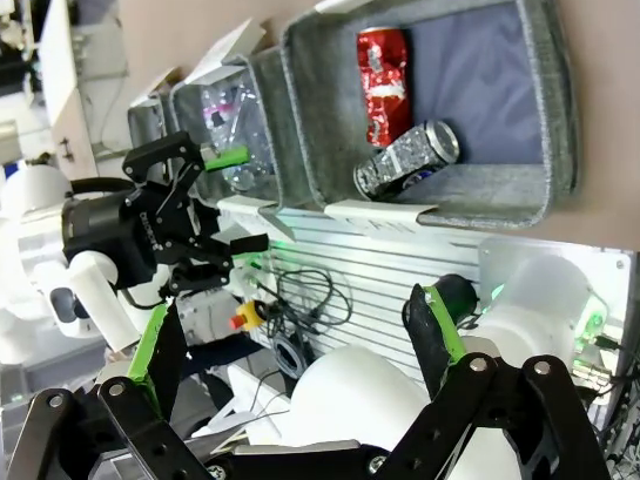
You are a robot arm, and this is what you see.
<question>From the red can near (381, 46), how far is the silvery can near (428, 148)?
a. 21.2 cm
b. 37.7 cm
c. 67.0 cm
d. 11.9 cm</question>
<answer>d. 11.9 cm</answer>
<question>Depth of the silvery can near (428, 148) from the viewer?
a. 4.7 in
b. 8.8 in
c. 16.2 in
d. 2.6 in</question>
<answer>c. 16.2 in</answer>
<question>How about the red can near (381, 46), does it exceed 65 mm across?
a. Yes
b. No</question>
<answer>b. No</answer>
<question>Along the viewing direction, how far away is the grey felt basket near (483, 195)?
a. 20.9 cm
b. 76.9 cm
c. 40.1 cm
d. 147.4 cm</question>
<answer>c. 40.1 cm</answer>
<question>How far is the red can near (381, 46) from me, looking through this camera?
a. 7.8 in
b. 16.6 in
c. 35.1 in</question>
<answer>b. 16.6 in</answer>
